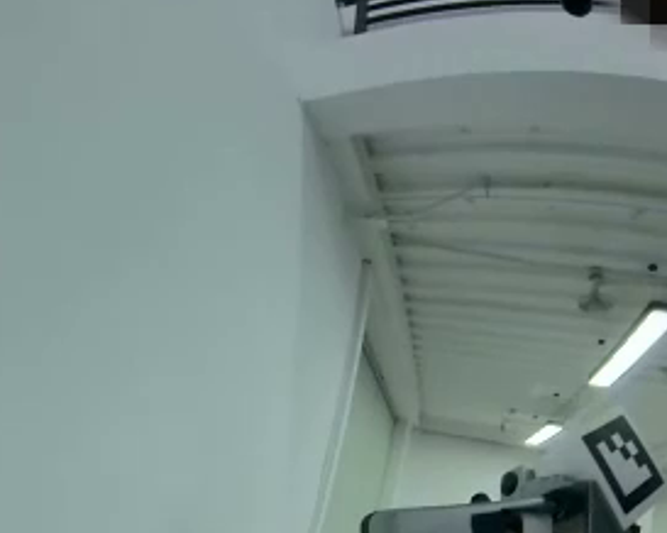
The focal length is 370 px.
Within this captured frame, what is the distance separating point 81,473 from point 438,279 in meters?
2.774

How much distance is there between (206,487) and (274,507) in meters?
0.548

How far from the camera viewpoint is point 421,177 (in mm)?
2179

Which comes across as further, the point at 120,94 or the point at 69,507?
the point at 120,94

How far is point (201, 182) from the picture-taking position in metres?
0.880

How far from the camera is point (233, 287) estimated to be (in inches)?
38.94

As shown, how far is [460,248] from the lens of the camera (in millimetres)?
2587

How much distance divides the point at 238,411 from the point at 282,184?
791 mm

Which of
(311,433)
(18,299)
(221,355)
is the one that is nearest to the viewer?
(18,299)

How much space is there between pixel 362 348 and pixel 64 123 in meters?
3.306

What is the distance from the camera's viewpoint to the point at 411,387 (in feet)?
14.835

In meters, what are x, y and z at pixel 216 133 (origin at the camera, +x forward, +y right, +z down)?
(0.960, -0.281, -0.358)

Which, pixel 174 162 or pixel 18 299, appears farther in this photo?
pixel 174 162

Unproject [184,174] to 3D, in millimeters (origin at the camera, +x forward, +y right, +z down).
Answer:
(818, -320, -222)

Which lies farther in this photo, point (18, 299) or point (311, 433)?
point (311, 433)

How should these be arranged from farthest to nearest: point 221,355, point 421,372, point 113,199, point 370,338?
point 421,372 → point 370,338 → point 221,355 → point 113,199

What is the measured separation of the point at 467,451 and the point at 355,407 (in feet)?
9.906

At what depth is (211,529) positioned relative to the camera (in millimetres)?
806

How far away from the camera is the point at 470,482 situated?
16.279 feet

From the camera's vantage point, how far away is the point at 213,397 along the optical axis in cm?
86.5

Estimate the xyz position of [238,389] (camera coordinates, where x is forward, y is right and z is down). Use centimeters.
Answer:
(98.0, -25.8, 34.2)

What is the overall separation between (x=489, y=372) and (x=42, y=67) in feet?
14.415

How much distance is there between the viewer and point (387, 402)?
4842 millimetres
